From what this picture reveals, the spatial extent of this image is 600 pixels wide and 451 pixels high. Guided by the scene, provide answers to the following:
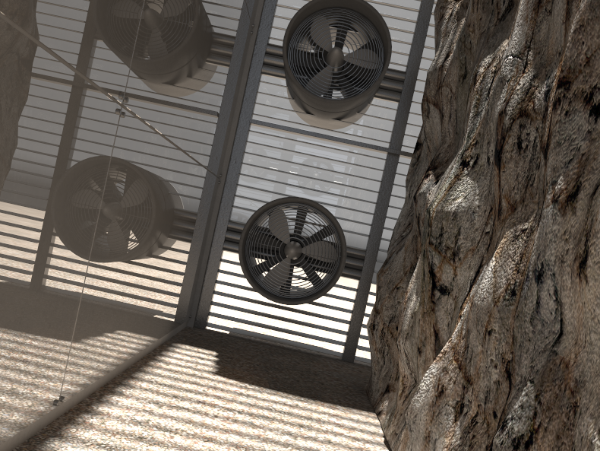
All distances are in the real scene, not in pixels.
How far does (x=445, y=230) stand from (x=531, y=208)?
4.64 ft

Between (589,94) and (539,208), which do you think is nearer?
(589,94)

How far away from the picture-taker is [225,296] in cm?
1144

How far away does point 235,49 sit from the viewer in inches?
391

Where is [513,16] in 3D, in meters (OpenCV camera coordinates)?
(1.88, -1.83, 6.08)

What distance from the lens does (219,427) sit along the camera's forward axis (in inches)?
236

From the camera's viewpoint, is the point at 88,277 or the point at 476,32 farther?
the point at 476,32

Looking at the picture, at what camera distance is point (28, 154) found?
12.2 ft

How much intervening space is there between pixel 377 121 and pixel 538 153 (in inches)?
288

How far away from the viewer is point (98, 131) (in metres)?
4.77

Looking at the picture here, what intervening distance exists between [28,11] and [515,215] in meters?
3.14

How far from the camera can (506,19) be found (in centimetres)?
626

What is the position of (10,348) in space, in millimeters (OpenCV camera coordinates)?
(-1757, 745, 3993)

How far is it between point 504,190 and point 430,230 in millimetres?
1247

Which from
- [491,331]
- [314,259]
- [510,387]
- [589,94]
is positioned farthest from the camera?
[314,259]

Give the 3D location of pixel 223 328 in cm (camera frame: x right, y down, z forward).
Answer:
(-129, 173, 1128)

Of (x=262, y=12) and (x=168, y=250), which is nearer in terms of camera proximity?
(x=168, y=250)

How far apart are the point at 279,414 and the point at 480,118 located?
3.54m

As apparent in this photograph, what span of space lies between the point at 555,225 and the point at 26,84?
282 cm

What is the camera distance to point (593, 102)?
3454mm

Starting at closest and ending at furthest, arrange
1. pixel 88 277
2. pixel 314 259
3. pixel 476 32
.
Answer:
pixel 88 277, pixel 476 32, pixel 314 259

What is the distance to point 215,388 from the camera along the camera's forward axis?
7415 millimetres

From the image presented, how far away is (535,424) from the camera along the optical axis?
3307 millimetres
